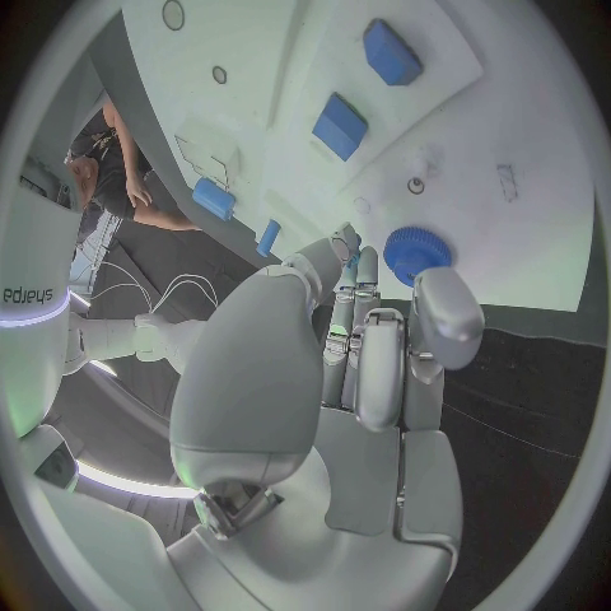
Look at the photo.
spatial distance the round blue knob at (x=411, y=252) to the surface at (x=420, y=267) (m):
0.013
spatial distance the surface at (x=196, y=167) to the surface at (x=446, y=228) (m):
0.266
spatial distance the surface at (x=353, y=181) to the surface at (x=236, y=262) (m):
1.271
spatial distance the surface at (x=248, y=117) to the surface at (x=390, y=157) (m):
0.103
range to the round blue knob at (x=411, y=252) (m):
0.118
